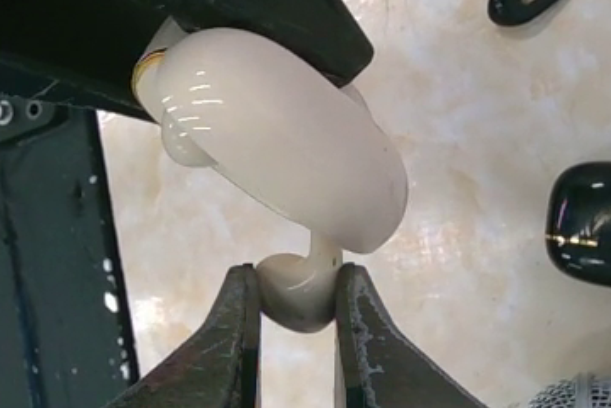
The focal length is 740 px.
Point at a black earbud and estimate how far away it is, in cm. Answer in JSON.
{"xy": [510, 11], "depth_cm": 28.5}
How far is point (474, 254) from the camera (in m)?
0.297
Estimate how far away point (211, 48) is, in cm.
11.9
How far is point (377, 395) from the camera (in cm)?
8.2
